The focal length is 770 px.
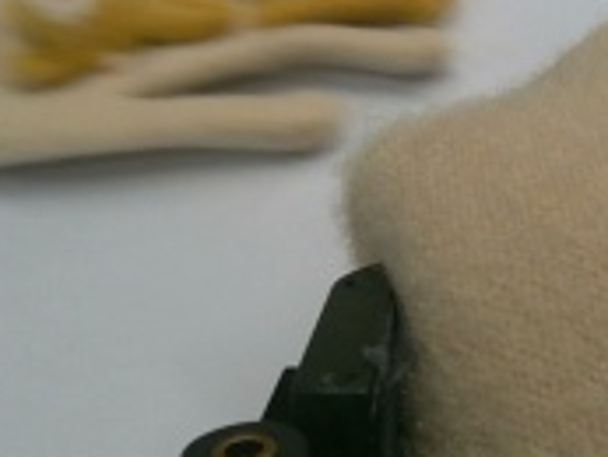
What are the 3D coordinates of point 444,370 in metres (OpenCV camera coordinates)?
(0.016, 0.016, 0.087)

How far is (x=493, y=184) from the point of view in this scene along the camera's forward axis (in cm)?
9.1

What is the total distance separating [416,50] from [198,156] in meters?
0.072

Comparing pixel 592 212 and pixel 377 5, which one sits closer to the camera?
pixel 592 212

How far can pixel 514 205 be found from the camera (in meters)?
0.089

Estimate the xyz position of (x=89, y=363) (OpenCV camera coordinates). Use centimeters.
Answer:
(-5.1, 3.3, 19.9)

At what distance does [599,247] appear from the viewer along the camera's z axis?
85mm

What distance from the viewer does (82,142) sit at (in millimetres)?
230

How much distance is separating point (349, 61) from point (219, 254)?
0.242 feet

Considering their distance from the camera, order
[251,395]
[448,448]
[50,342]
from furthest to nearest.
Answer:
[50,342] → [251,395] → [448,448]

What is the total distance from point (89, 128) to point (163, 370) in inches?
2.98

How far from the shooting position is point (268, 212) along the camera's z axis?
0.218 metres

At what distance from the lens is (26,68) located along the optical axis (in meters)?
0.249

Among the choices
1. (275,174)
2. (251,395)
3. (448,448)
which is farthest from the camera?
(275,174)

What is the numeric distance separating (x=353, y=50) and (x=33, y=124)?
92mm

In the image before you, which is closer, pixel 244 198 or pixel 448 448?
pixel 448 448

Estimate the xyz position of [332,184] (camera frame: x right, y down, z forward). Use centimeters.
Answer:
(0.9, -1.2, 21.9)

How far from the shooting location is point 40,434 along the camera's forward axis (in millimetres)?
190

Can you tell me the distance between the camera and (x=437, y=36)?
23.5 cm

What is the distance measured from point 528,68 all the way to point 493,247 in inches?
6.42

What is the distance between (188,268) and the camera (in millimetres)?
212

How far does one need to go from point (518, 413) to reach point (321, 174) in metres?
0.147
